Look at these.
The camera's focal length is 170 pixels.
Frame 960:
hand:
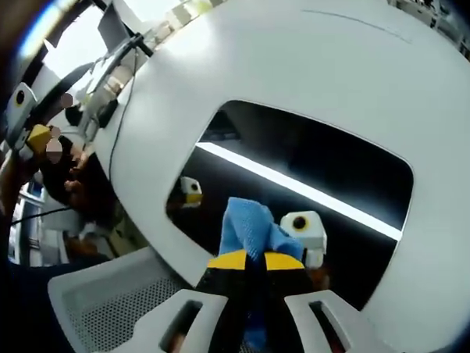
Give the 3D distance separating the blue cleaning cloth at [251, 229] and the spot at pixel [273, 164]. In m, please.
0.063 m.

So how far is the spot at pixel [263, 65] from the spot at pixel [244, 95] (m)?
0.064 m.

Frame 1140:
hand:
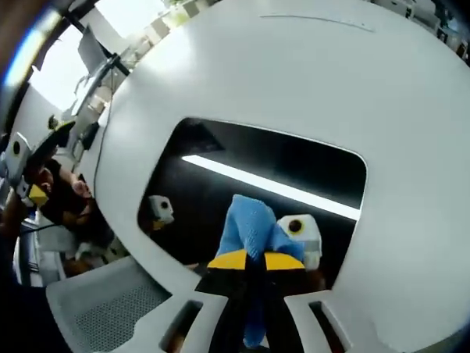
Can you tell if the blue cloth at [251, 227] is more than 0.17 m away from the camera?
Nope.

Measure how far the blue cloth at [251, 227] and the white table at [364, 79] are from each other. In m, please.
0.228 m.

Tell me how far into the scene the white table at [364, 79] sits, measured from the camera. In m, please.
0.138 m.

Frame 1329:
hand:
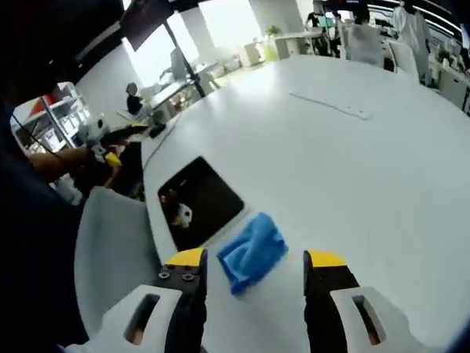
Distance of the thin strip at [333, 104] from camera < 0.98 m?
Yep.

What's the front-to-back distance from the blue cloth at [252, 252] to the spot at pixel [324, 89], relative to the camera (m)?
0.255 m.

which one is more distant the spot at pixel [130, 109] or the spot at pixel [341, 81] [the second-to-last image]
The spot at pixel [130, 109].

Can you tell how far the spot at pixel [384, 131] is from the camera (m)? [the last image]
0.268 m.

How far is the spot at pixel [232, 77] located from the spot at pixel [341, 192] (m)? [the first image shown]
0.202 m.

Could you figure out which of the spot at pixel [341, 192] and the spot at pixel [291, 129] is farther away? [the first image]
The spot at pixel [291, 129].

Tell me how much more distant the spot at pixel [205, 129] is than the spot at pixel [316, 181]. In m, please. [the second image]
0.059 m.

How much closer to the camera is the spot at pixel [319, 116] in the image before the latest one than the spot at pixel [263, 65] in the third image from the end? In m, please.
0.046 m.

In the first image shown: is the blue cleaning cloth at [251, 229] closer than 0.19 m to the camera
Yep.

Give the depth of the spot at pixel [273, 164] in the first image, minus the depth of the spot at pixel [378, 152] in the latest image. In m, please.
-0.101 m.

